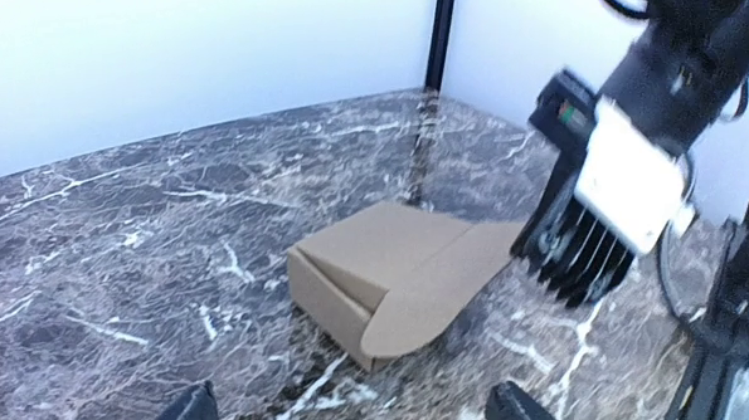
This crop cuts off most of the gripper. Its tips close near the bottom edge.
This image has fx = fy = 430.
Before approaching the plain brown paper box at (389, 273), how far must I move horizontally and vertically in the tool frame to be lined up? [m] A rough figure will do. Right by 0.02m and down by 0.08m
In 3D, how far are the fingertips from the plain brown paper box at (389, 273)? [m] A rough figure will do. Around 0.18m
